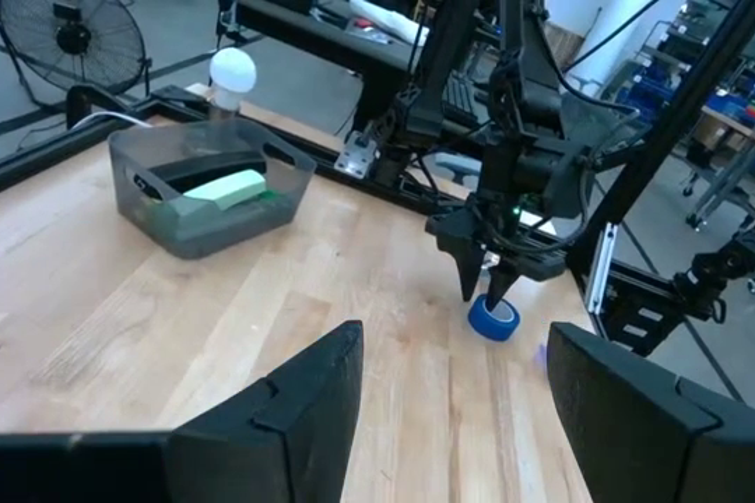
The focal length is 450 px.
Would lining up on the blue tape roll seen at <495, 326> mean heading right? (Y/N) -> Y
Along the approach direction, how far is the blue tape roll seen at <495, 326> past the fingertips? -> About 38.6 centimeters
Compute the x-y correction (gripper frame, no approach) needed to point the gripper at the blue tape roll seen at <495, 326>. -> 9.0 centimeters right, 20.9 centimeters down
